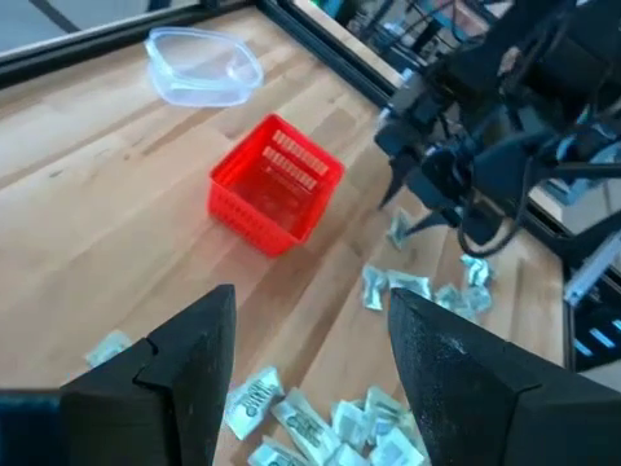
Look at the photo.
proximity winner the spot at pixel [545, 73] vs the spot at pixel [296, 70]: the spot at pixel [545, 73]
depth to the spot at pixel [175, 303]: 36 cm
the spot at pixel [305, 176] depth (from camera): 52 cm
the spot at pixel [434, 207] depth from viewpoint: 48 cm
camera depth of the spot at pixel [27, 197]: 34 cm
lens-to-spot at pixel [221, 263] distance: 41 cm
